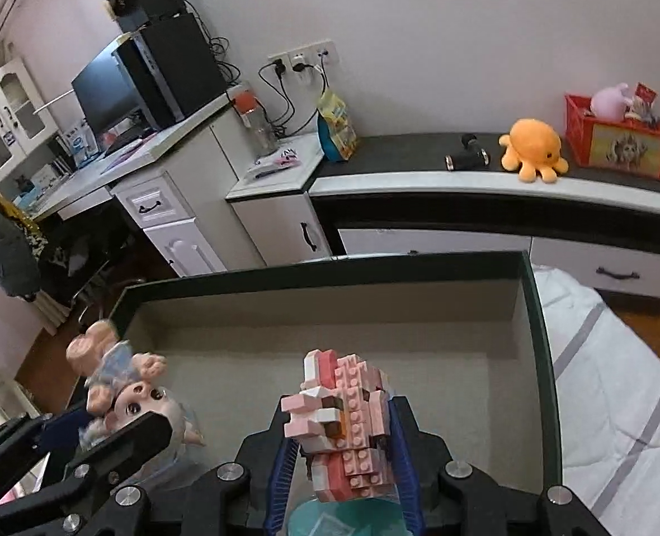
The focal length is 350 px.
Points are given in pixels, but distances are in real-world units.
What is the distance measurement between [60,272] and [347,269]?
1733 mm

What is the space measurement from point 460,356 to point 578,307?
8.8cm

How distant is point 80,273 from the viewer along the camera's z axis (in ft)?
4.551

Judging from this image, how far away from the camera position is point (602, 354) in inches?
5.80

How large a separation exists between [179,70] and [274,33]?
0.348m

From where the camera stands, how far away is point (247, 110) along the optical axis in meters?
1.128

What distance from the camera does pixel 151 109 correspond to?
0.960 m

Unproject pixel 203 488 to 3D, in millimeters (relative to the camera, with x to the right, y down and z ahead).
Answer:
(-31, 51, 66)

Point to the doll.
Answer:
(135, 402)

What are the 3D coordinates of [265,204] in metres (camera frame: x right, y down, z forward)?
(-0.206, -0.208, 1.088)

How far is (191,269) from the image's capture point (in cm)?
122.5

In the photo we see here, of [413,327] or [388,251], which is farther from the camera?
[388,251]

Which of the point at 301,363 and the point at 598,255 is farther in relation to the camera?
the point at 598,255

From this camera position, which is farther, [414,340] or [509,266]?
[414,340]

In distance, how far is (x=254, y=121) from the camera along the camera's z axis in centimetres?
116.4

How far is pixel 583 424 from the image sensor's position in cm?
12.6

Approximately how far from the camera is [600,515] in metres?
0.090

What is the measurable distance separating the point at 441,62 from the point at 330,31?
0.368m

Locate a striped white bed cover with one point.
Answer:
(627, 413)
